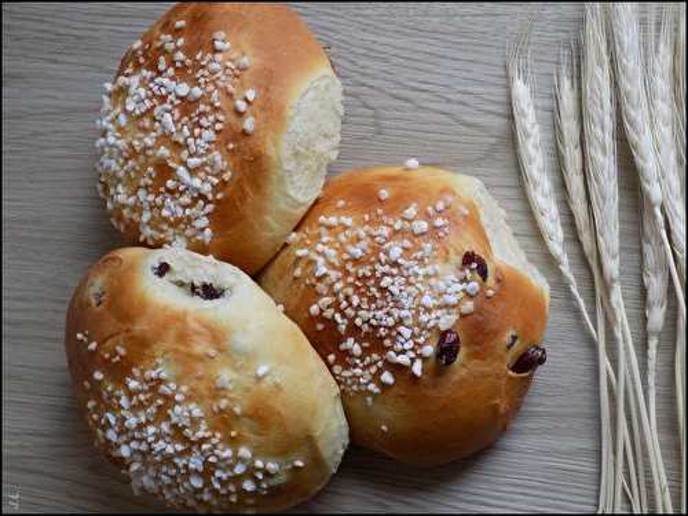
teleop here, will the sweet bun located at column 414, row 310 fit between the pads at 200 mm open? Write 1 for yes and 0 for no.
1
